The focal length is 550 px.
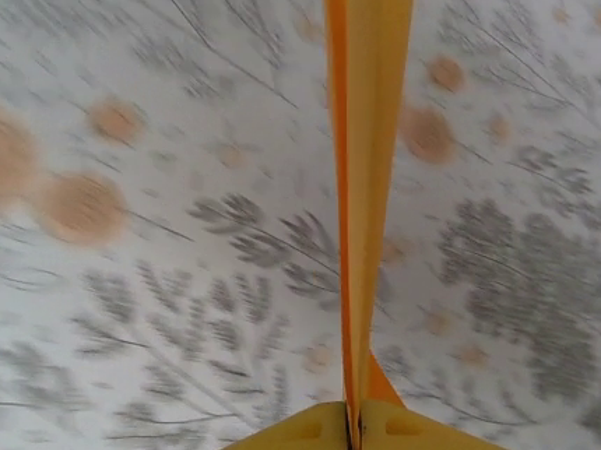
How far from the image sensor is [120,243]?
0.226 m

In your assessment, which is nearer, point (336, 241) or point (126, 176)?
point (126, 176)

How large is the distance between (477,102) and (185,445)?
0.759 feet

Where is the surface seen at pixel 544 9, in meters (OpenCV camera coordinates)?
(0.155, -0.138, 0.334)

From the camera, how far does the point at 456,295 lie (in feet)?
0.940

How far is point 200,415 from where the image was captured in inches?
9.10

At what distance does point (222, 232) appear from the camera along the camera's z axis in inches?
9.53

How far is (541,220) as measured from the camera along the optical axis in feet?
1.035

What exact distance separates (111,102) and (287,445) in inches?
7.47

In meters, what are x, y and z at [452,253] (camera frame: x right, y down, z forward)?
(0.081, 0.015, 0.288)

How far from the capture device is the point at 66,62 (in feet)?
0.735

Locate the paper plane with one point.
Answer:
(373, 67)

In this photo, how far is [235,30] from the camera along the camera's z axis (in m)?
0.253

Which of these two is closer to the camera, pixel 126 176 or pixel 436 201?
pixel 126 176

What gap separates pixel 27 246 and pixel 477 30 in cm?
25.8

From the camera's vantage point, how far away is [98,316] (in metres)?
0.220

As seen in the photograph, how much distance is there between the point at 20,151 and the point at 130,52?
60mm

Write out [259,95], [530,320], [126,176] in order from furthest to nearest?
[530,320], [259,95], [126,176]
